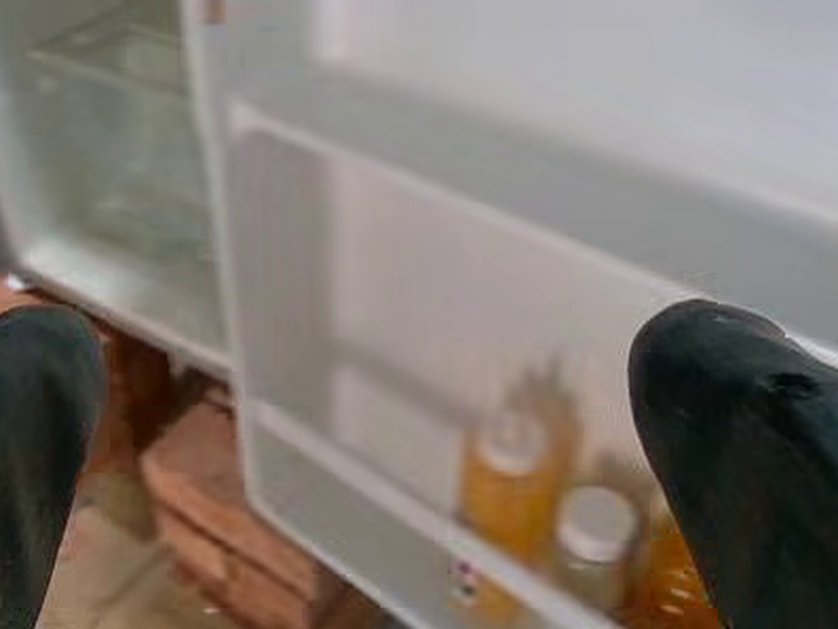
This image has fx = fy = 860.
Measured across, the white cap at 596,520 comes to 4.1 cm.
